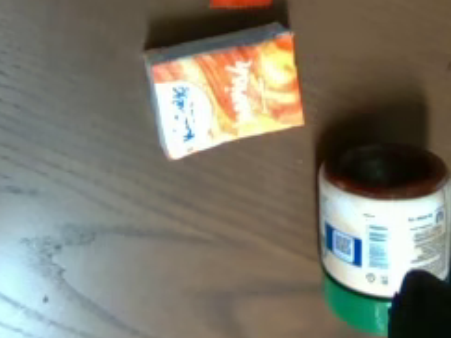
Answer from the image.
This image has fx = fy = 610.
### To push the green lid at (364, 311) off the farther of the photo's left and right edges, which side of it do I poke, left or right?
right

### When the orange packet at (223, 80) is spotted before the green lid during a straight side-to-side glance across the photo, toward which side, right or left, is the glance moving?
right

